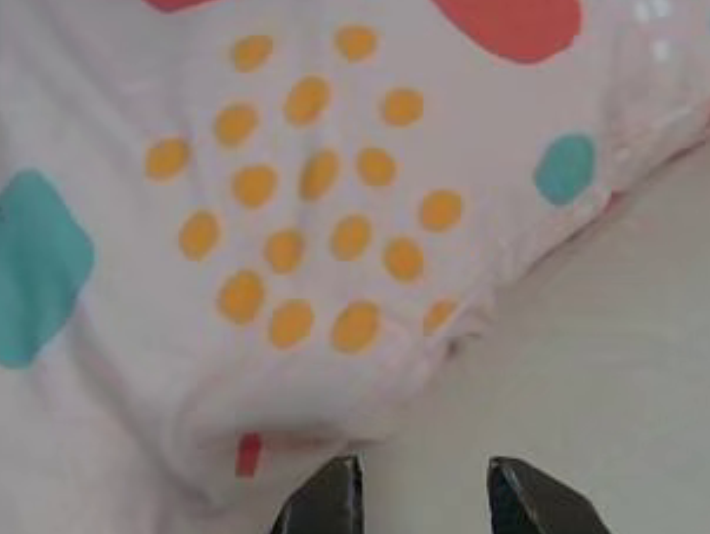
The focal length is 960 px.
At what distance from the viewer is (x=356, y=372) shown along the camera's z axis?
0.299m

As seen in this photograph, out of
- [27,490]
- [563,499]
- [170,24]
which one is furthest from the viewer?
[170,24]

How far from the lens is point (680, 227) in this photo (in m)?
0.417

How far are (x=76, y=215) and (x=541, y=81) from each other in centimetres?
16.6

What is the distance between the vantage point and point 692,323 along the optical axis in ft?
1.257

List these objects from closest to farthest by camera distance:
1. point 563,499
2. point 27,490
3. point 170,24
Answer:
point 563,499 → point 27,490 → point 170,24

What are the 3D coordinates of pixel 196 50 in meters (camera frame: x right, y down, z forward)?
(-0.052, -0.071, 0.325)

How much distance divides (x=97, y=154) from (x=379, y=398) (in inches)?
4.65

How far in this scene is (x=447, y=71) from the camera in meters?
0.333

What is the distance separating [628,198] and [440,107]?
136 mm

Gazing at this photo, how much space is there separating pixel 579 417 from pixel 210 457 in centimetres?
14.4

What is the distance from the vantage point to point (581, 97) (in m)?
0.354

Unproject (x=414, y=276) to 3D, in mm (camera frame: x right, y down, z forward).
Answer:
(19, 3, 310)

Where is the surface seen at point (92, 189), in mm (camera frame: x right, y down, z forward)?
(-82, -24, 302)

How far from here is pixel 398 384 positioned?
308 millimetres

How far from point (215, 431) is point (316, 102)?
0.365 ft

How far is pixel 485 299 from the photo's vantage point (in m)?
0.330

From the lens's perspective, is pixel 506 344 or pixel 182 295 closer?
pixel 182 295

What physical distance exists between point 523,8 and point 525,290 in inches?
4.34

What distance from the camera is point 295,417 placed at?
292 millimetres

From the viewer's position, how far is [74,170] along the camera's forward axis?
0.305 meters

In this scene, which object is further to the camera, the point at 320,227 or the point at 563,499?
the point at 320,227
